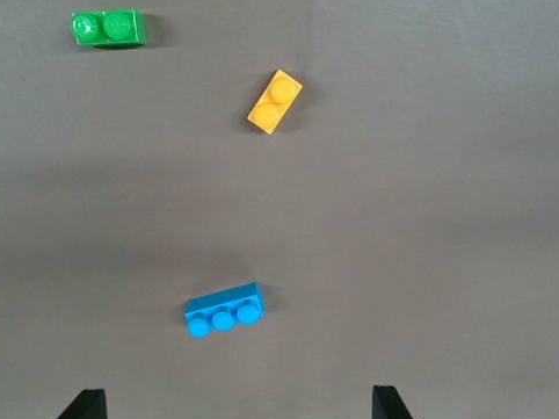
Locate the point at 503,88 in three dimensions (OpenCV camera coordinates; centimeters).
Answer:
(26.2, -14.1, 53.2)

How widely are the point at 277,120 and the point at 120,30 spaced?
0.594 ft

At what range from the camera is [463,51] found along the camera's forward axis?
51.8 centimetres

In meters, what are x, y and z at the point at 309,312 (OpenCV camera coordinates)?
(0.040, 0.140, 0.606)

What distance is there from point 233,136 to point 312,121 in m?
0.094

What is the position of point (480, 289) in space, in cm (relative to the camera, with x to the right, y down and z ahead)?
(27.3, 10.9, 60.9)

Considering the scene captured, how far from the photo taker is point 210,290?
0.589m

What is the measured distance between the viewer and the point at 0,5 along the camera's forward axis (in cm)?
47.8

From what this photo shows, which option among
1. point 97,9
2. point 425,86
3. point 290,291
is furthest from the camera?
point 290,291

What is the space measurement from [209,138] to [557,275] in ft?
1.628

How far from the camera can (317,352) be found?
62.5 centimetres

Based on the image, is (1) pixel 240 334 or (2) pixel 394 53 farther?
(1) pixel 240 334

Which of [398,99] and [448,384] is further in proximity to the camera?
[448,384]

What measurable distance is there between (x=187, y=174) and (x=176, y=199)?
0.110 ft

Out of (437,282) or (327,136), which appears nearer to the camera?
(327,136)

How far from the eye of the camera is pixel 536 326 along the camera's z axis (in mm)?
631

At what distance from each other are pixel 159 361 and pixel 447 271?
41.2 centimetres

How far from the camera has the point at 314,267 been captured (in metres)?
0.587

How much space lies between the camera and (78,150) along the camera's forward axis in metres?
0.526

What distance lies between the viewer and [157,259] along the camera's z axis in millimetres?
572

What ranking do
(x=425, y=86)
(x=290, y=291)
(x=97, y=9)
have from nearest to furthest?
(x=97, y=9)
(x=425, y=86)
(x=290, y=291)

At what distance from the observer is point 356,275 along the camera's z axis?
594mm

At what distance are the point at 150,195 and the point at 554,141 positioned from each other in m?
0.498
